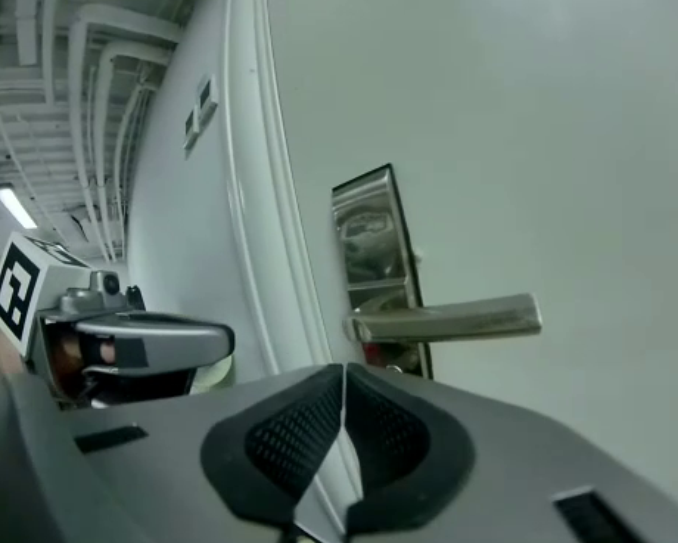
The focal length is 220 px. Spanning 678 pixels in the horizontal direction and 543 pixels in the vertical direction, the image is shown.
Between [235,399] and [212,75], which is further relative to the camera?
[212,75]

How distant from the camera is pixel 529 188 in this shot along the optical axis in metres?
0.12

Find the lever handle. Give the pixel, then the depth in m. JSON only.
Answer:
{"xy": [450, 316], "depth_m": 0.119}

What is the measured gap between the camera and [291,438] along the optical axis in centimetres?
6.9

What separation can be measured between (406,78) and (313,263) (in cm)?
21.7

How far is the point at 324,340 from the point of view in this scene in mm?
277

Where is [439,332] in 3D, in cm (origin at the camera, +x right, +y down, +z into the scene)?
(5.7, 3.5, 11.9)

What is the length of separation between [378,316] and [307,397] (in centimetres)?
8.8

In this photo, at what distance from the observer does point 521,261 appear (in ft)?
0.45

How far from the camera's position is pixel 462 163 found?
0.486ft

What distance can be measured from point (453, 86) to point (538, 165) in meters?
0.09

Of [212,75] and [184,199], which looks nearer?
[212,75]

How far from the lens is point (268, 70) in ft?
0.84

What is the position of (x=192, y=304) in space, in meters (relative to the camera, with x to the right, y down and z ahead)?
(-0.441, 0.104, 0.604)

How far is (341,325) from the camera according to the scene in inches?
10.11

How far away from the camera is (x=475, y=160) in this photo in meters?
0.14

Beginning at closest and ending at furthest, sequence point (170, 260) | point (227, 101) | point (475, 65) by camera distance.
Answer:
point (475, 65) → point (227, 101) → point (170, 260)

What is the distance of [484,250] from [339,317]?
0.545ft

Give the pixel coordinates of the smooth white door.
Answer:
(605, 99)

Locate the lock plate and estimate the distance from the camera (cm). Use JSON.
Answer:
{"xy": [375, 232], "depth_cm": 19.7}
